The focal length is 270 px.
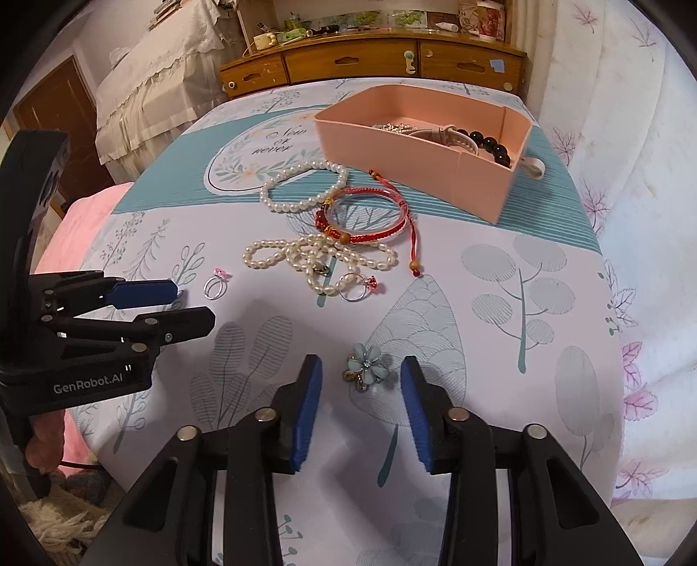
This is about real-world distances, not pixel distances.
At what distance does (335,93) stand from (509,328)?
0.439 m

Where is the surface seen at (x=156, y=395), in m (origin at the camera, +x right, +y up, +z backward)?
(-0.145, -0.069, -0.140)

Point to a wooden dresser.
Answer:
(370, 61)

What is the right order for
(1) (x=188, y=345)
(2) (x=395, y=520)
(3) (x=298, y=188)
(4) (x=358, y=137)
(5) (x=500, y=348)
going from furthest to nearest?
(3) (x=298, y=188)
(4) (x=358, y=137)
(1) (x=188, y=345)
(5) (x=500, y=348)
(2) (x=395, y=520)

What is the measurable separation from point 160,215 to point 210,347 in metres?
0.217

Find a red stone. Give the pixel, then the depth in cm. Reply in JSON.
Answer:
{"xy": [355, 285], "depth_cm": 16.1}

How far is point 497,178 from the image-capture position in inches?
5.54

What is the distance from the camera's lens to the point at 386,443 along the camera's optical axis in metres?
0.117

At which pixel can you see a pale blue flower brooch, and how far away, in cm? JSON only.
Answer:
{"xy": [366, 368], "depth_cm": 12.8}

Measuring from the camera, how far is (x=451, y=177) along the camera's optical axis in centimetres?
16.6

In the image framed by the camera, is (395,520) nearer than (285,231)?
Yes

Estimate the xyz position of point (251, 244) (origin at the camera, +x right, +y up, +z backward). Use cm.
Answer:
(-8.4, 4.3, -19.2)

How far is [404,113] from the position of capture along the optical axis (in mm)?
262

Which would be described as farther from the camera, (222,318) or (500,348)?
(222,318)

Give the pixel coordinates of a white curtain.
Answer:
[632,131]

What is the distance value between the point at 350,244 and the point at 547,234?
0.151m

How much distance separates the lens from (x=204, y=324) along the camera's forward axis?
0.140 meters

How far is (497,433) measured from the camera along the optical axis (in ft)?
0.238

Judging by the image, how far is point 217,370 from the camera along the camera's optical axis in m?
0.145

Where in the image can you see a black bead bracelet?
(492, 146)

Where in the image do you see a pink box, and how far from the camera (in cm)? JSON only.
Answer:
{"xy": [436, 170], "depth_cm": 16.9}

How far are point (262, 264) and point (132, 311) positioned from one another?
0.146 metres

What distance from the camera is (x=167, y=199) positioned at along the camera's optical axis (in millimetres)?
262
